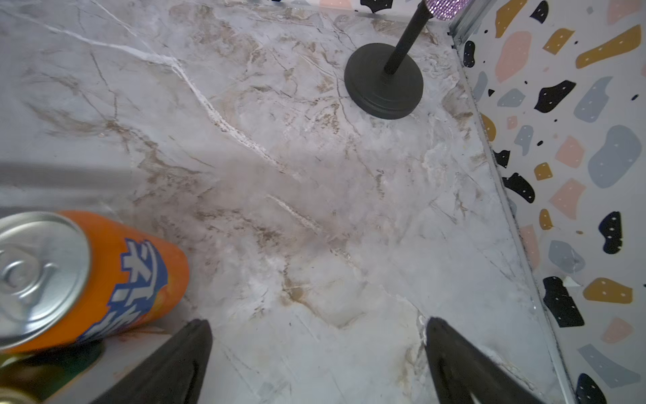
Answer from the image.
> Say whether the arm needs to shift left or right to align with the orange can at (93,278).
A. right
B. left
B. left
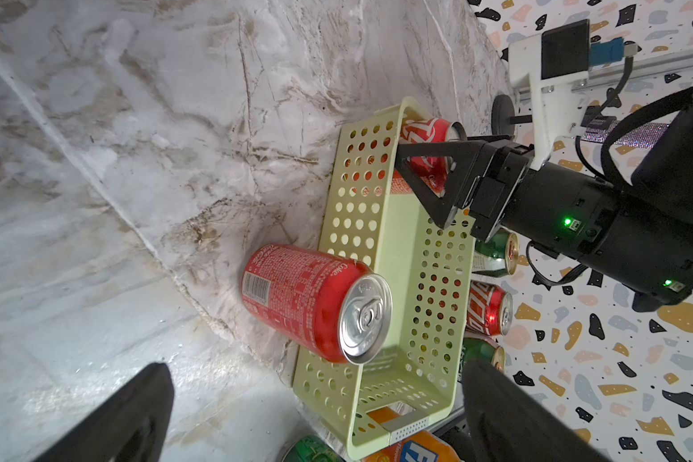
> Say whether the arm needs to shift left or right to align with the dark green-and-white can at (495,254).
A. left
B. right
B. right
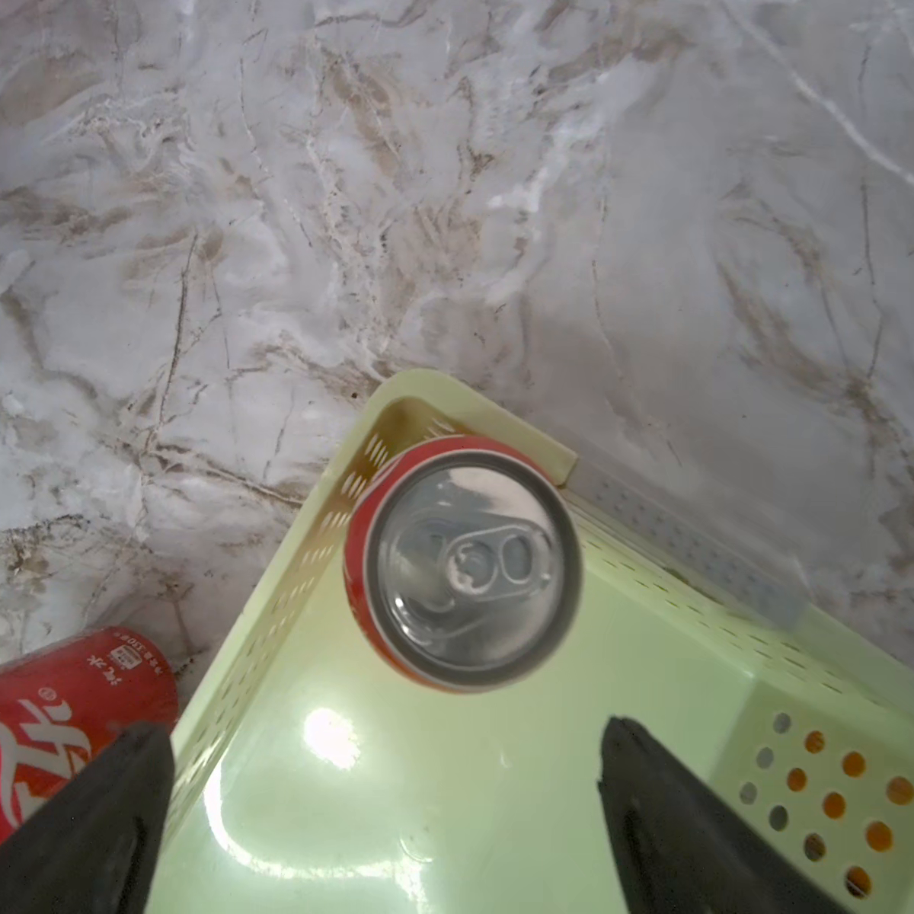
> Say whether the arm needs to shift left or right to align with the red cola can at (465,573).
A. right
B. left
A. right
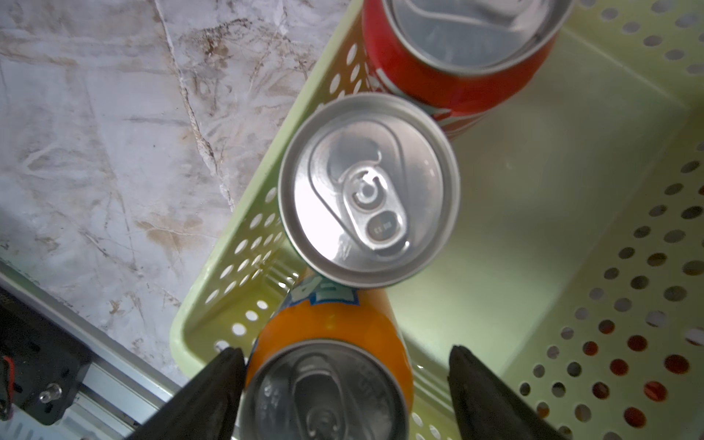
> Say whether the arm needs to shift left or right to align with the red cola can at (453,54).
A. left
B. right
B. right
